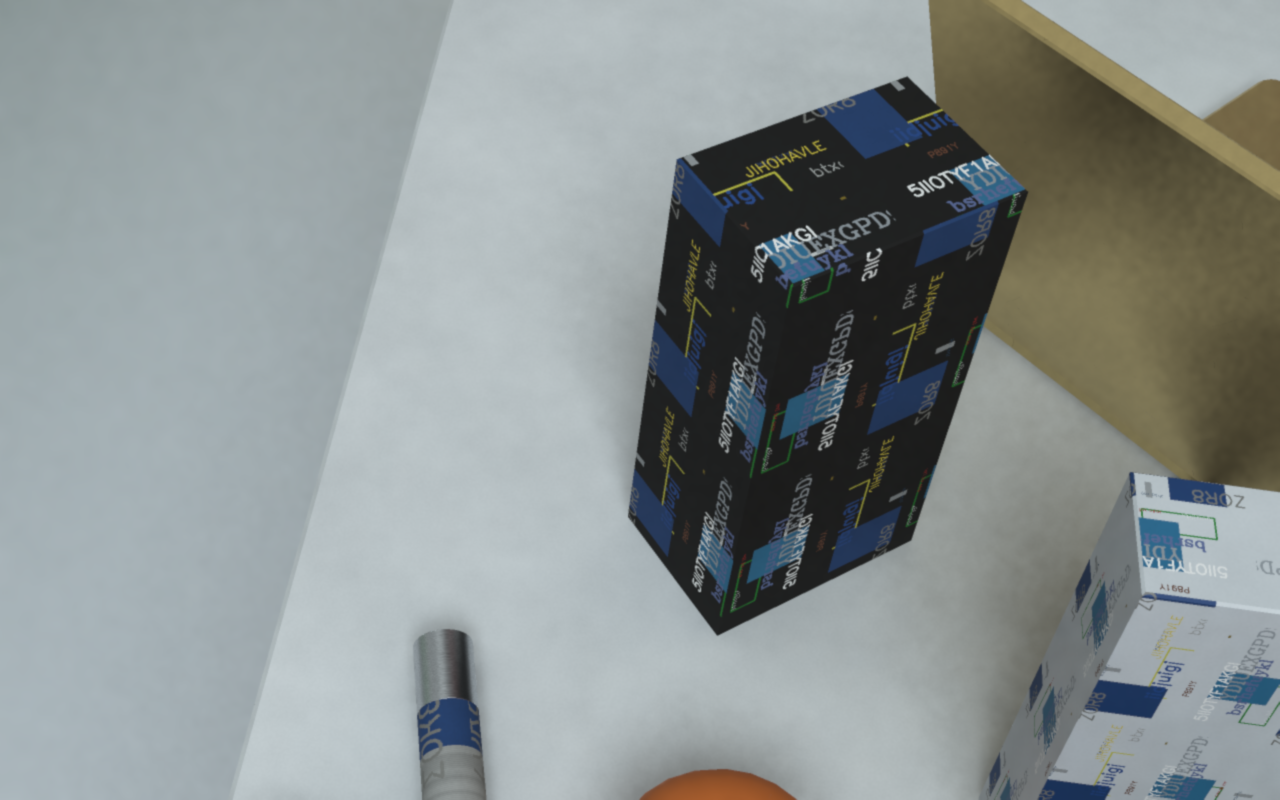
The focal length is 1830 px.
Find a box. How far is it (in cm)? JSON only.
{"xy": [813, 343], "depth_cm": 55.6}
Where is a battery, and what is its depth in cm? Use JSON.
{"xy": [448, 717], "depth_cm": 60.9}
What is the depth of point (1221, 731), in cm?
51.0
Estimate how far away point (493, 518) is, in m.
0.691
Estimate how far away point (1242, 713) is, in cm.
50.2
